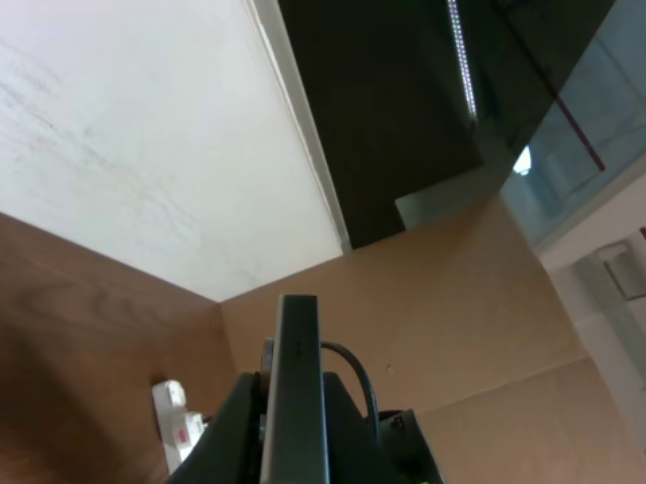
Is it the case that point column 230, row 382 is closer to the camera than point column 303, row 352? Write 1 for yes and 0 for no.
0
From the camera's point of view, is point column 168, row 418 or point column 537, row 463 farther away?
Point column 537, row 463
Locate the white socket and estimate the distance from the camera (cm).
column 179, row 412, 66.2 cm
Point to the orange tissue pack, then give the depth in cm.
I don't see any orange tissue pack in this image.
